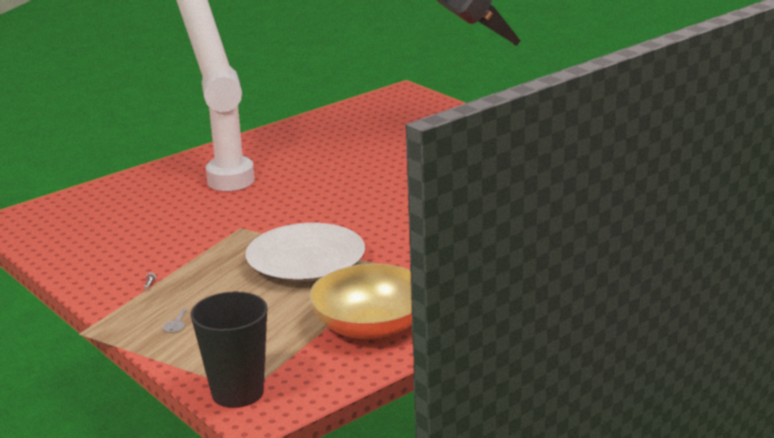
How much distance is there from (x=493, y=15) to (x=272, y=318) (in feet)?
1.96

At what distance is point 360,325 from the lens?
1.54 metres

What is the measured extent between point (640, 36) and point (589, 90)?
364.3 cm

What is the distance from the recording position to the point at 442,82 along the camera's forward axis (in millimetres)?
4221

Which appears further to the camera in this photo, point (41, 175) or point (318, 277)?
point (41, 175)

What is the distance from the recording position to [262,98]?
415.2cm

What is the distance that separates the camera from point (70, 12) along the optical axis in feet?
16.74

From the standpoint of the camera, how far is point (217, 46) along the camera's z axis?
1.92 meters

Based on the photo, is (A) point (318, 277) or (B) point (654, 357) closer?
(B) point (654, 357)

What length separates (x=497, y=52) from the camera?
4.47m

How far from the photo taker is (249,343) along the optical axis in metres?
1.43

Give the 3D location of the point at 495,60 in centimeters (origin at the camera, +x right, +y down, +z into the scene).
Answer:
(37.6, -55.0, 439.7)

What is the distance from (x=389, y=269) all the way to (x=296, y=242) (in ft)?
0.68

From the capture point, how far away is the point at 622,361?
120.9 centimetres

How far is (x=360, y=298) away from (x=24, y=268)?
0.50m

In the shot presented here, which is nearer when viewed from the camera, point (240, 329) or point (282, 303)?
point (240, 329)

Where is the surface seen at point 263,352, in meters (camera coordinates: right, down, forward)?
(-0.143, 0.154, 1.461)
